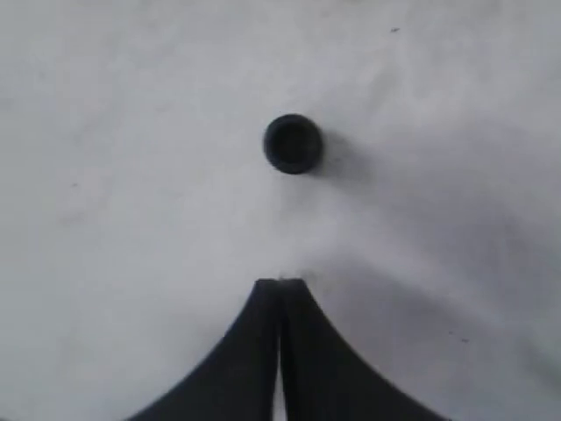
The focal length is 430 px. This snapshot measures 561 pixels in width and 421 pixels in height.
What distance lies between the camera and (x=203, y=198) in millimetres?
160

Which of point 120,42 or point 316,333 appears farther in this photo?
point 120,42

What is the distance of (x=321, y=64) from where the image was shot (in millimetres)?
152

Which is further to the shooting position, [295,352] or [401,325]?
[401,325]

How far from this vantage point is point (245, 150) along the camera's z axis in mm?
157

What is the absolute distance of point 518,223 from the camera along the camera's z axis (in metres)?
0.149

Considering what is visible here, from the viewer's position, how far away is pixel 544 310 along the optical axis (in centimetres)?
15.0

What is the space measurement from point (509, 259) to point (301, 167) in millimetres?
82

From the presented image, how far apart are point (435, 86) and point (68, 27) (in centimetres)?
13.4

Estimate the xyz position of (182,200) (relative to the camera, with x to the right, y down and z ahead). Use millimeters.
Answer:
(-37, 3, 161)

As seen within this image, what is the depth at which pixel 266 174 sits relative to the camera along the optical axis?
15.7cm

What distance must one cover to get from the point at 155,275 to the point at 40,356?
0.059 m

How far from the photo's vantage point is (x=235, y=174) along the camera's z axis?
0.518 ft

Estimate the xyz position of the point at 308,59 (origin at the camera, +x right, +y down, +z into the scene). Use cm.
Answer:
(0.9, -4.6, 15.3)

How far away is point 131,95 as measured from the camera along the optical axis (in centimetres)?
16.0

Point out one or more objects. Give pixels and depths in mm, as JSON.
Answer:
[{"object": "black sleeve", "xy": [293, 143], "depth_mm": 129}]

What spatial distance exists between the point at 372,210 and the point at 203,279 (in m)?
0.068
